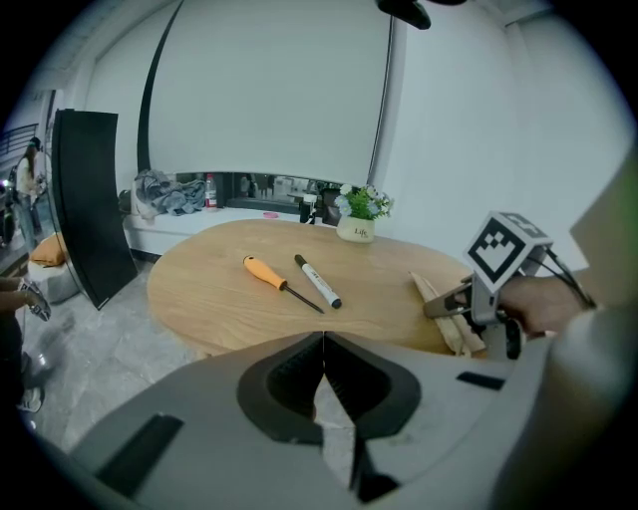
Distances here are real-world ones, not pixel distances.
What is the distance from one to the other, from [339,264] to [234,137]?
0.93 metres

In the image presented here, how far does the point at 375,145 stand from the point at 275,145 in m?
0.52

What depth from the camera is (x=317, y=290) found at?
243mm

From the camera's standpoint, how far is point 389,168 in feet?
1.93

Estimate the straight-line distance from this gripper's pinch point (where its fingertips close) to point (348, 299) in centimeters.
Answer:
12.9

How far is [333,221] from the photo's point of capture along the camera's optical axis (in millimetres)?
855

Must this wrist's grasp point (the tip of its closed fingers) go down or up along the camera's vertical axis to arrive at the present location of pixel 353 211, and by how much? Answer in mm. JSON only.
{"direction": "up", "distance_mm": 182}

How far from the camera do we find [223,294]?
0.20 metres

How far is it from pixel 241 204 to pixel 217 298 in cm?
93.1

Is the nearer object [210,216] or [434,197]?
[434,197]

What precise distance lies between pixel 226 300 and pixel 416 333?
27.5cm

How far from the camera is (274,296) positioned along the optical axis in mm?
213

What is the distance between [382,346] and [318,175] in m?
0.81

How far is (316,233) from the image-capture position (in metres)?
0.49

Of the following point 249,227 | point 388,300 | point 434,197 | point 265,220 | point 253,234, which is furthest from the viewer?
point 434,197

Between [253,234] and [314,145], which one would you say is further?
[314,145]

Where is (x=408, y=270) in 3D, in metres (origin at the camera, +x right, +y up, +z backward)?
(0.228, -0.038, -0.361)

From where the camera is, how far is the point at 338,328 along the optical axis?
18.1 centimetres

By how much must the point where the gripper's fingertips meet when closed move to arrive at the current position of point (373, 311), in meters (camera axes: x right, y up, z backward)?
(0.072, -0.032, -0.106)

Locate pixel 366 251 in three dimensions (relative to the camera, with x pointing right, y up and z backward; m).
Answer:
(0.130, 0.012, -0.421)

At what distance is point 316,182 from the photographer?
799 millimetres

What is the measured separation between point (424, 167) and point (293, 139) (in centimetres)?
66.7

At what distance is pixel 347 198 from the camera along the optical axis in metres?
0.41

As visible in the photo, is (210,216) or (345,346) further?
(210,216)

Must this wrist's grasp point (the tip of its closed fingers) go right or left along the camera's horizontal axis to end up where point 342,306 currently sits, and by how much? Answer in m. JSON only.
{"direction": "right", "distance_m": 0.024}

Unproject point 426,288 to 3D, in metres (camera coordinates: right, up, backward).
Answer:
(0.218, -0.068, -0.272)

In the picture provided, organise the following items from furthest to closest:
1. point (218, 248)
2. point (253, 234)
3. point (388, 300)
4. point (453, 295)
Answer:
point (253, 234), point (218, 248), point (388, 300), point (453, 295)
